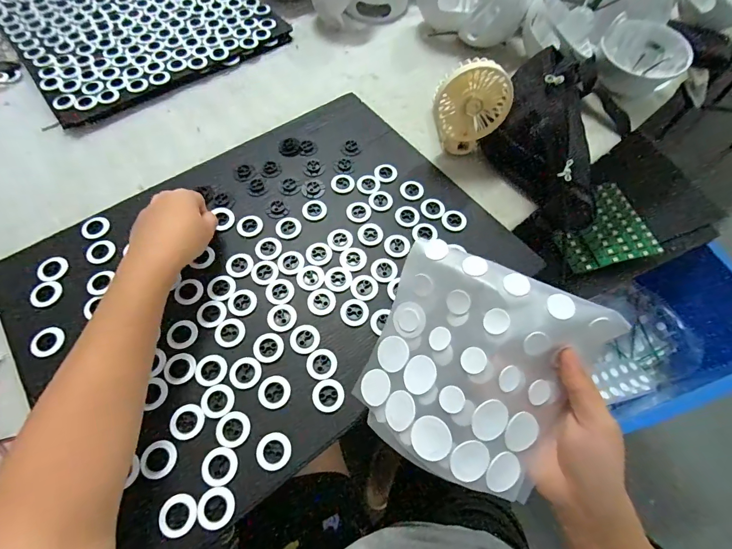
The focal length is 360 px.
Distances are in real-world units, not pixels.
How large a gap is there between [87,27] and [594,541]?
2.864 ft

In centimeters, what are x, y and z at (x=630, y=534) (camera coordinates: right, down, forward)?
(19.5, 19.2, 26.9)

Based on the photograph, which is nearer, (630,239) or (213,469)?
(213,469)

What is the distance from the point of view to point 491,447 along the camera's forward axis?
0.252 m

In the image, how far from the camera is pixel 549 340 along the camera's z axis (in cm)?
24.6

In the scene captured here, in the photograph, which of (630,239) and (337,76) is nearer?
(337,76)

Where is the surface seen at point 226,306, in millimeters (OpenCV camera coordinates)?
(-141, 32, 368)

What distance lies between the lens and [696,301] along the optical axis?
716mm

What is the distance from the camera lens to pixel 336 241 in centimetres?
40.4

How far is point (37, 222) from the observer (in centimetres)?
41.3

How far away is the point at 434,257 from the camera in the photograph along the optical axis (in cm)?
27.4

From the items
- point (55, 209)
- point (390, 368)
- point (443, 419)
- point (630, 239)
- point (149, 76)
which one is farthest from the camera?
point (630, 239)

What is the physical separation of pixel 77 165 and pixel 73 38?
0.248 m

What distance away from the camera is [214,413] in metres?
0.322

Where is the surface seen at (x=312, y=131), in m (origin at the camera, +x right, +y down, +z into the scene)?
(-0.072, -0.190, 0.484)

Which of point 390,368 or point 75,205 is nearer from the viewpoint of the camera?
point 390,368

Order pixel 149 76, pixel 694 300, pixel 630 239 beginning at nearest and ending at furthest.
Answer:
pixel 149 76 → pixel 630 239 → pixel 694 300

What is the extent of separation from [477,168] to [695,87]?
1.373 feet

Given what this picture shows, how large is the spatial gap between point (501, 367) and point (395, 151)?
12.65 inches

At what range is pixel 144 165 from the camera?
462 millimetres

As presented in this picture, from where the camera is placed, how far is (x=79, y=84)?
0.495 metres

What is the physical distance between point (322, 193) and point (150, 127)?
265mm

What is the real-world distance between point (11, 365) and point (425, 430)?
386 millimetres
